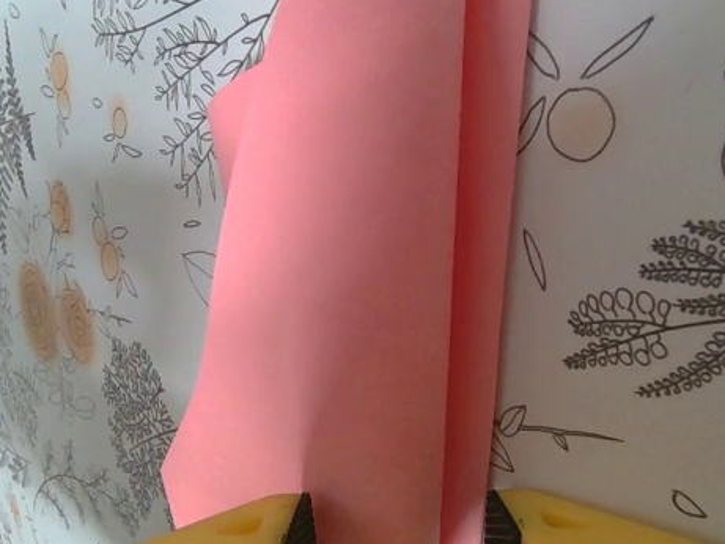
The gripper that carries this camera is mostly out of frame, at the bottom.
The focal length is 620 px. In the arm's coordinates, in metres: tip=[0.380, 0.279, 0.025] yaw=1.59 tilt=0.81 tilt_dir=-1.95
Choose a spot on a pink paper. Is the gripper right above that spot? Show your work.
Pink paper: pixel (318, 400)
Spot straight below the gripper: (411, 514)
Error right in the picture ≈ -0.018 m
Error up in the picture ≈ 0.015 m
Picture right, in the arm's axes = (cos(yaw), sin(yaw)) = (cos(1.59), sin(1.59)) = (-0.019, 1.000)
Picture up, in the arm's axes = (-sin(yaw), cos(yaw)) = (-1.000, -0.019)
Move = error right × picture right + error up × picture up = -0.018 × (-0.019, 1.000) + 0.015 × (-1.000, -0.019) = (-0.015, -0.018) m
Target = tip + move = (0.380, 0.279) + (-0.015, -0.018) = (0.365, 0.261) m
Length of the move = √((-0.015)² + (-0.018)²) = 0.023 m
Lined up (within 0.02 m)? 0.023 ≥ 0.02, so no
